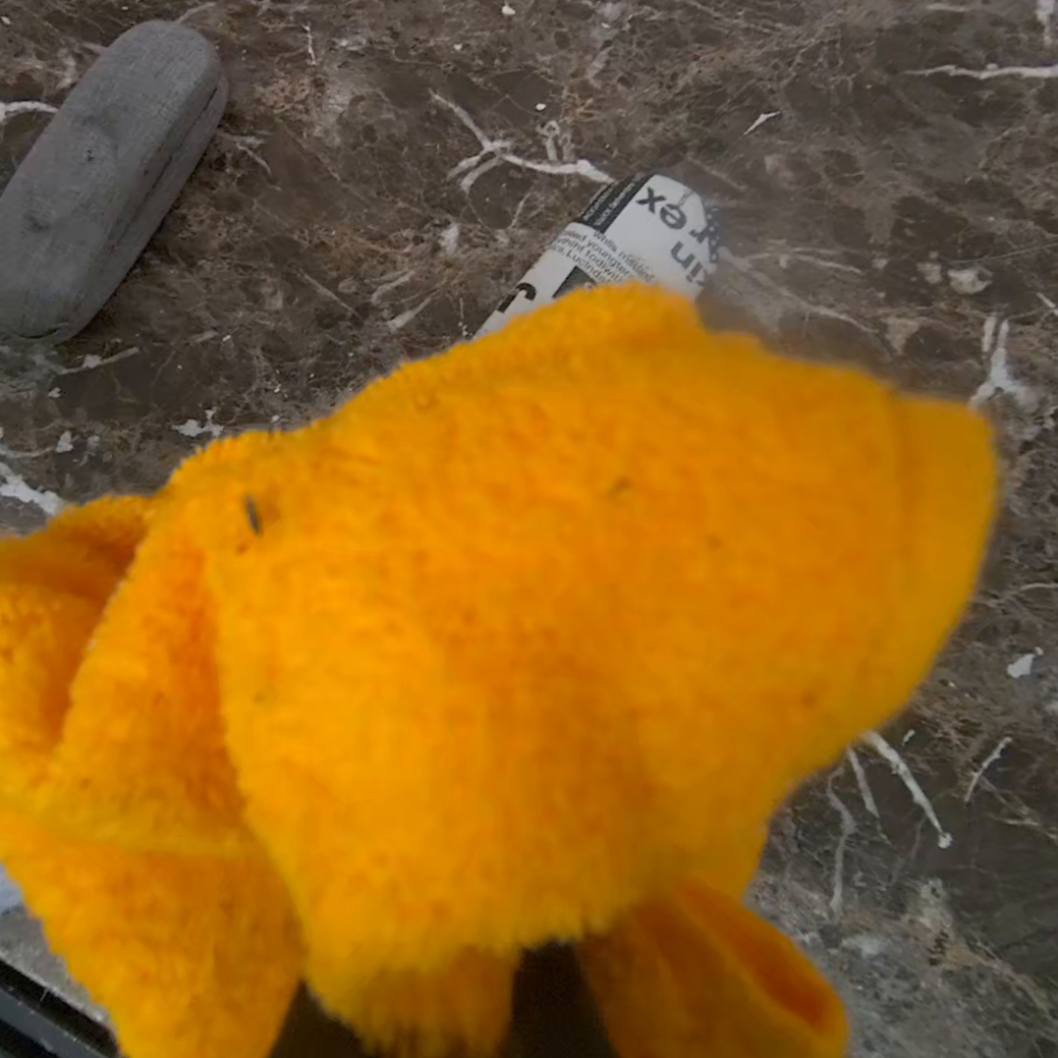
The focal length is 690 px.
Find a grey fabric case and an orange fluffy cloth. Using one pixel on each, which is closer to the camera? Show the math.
Grey fabric case: pixel (109, 164), depth ≈ 31.6 cm
Orange fluffy cloth: pixel (394, 708), depth ≈ 6.3 cm
Compare the depths: 6.3 < 31.6
Closer to the camera: orange fluffy cloth
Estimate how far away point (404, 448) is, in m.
0.071
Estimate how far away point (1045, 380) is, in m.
0.278
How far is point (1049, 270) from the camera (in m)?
0.287
